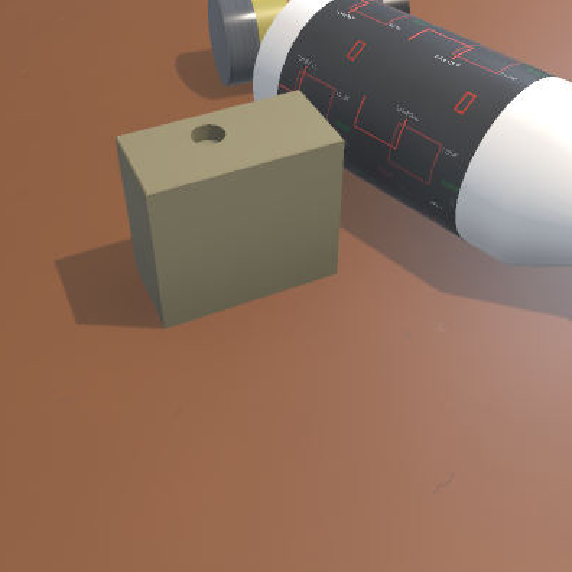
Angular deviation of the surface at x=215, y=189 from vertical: 0 deg
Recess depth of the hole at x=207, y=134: 0.6 cm
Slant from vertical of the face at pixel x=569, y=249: 11 deg
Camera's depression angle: 45 deg
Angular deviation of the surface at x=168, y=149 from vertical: 90 deg
